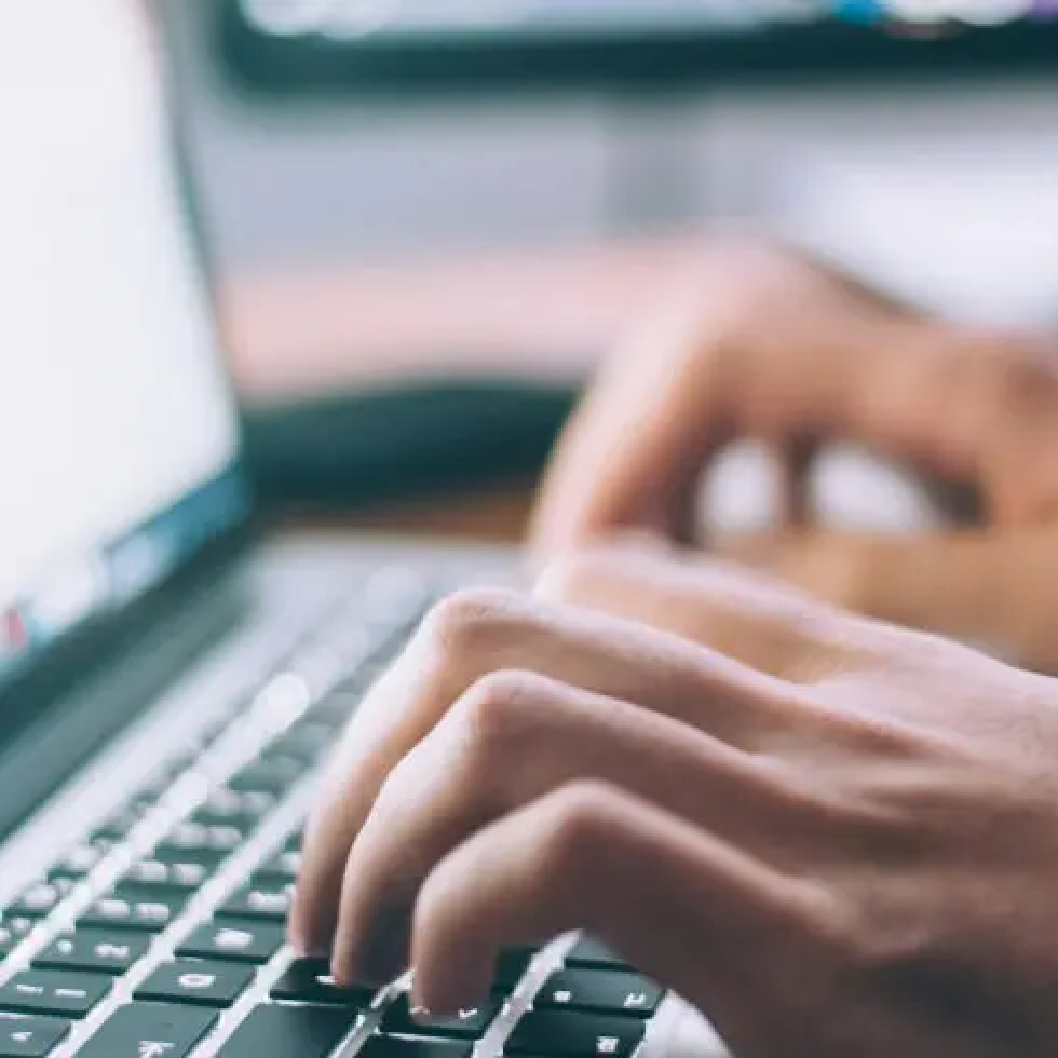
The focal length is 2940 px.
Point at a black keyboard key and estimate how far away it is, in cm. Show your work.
Position in the image: (290, 1033)
Edges: (223, 1046), (357, 1020)
Size in pixels = sqrt((357 - 223)^2 + (1046 - 1020)^2) = 136 px
Physical size: about 1.7 cm
Distance = focal length * physical size / size in pixels = 2940 * 1.7 / 136 = 36.8 cm
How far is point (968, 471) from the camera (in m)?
0.50
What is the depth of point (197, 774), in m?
0.44
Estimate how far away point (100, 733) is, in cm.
45.1
